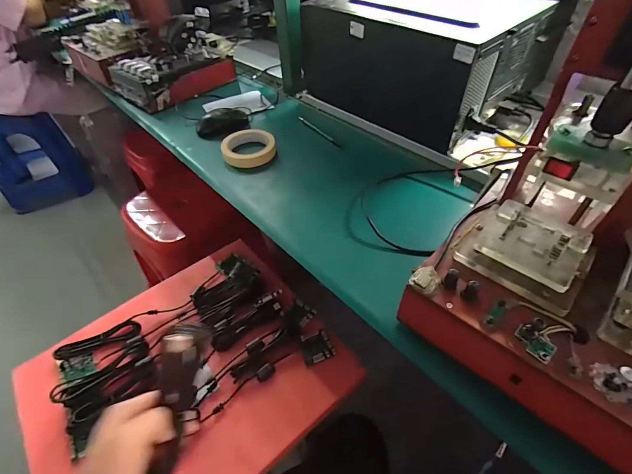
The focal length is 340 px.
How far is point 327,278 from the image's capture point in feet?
1.490

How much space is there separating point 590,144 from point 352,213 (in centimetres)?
30.6

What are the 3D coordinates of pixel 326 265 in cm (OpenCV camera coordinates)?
(1.5, 4.0, 47.2)

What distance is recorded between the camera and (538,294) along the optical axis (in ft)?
1.092

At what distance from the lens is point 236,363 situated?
607 mm

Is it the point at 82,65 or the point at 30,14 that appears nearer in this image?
the point at 82,65

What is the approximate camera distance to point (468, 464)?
61.2 cm

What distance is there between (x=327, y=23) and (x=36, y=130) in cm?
146.9

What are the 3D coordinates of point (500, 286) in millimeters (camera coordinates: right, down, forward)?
(186, 50, 342)

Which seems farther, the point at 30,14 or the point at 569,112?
the point at 30,14

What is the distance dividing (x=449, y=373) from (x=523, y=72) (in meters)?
0.573

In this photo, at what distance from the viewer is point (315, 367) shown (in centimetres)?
61.1

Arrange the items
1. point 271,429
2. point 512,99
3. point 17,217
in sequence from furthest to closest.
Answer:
point 17,217 → point 512,99 → point 271,429

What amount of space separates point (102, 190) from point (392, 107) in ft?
4.989

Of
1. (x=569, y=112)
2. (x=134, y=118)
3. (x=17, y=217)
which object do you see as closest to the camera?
(x=569, y=112)

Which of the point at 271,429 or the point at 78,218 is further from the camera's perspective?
the point at 78,218

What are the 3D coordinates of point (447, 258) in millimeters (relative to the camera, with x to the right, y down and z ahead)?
(146, 24, 373)

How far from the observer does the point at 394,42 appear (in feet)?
1.999

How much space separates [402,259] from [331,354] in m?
0.264

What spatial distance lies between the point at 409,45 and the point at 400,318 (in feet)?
1.602

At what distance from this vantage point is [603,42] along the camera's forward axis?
0.266 metres

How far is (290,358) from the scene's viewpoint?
62.1 cm

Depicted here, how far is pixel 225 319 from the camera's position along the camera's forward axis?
67.1 centimetres
